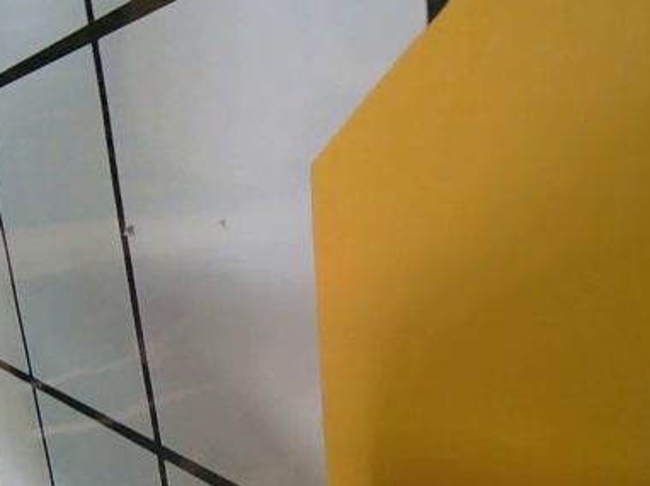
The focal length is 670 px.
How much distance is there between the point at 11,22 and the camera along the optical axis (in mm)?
197

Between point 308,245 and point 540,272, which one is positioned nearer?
point 540,272

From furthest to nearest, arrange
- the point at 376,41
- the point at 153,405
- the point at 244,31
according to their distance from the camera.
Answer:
the point at 153,405, the point at 244,31, the point at 376,41

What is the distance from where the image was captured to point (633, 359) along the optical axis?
0.06 metres

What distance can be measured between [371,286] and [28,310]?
0.18m

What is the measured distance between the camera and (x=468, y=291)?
0.07 metres

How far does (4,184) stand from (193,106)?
5.01 inches

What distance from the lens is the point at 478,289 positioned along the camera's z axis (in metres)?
0.07

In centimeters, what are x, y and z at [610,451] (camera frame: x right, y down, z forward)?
(2.8, 2.1, 6.3)

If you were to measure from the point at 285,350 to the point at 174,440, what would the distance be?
2.32 inches

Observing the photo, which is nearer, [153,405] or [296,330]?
[296,330]

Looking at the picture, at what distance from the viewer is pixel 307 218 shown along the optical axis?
0.11 meters

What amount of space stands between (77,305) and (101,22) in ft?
0.26

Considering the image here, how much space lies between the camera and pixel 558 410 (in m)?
0.07

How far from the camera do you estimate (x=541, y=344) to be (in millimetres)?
66

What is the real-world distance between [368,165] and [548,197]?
0.03 m

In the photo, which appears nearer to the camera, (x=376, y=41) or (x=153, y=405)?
(x=376, y=41)

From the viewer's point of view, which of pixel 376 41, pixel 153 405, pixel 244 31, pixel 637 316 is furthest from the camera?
pixel 153 405

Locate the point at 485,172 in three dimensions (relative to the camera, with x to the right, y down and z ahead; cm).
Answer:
(1.7, -0.7, 6.9)

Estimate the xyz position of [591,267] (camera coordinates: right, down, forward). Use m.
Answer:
(0.025, 0.002, 0.062)

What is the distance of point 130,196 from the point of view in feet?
0.51

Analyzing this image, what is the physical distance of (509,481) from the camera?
7.2cm

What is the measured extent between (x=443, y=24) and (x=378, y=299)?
0.03 metres
